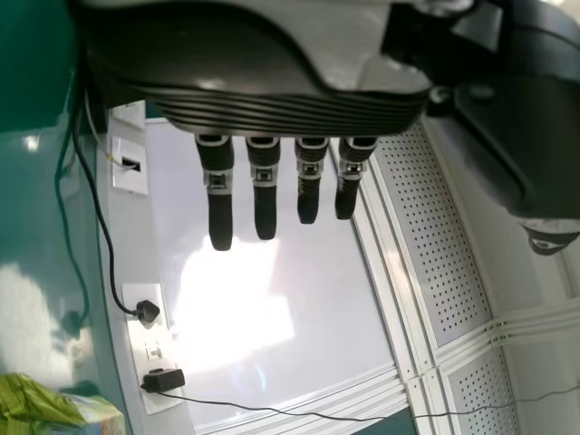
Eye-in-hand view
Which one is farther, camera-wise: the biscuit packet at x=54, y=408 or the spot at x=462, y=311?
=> the spot at x=462, y=311
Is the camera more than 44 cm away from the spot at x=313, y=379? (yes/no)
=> yes
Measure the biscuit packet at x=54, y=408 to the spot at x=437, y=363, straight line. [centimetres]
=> 84.3 cm
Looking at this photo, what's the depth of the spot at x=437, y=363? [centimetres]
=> 77.1 cm
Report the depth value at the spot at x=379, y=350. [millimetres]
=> 741 mm
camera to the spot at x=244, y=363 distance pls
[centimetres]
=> 63.4 cm
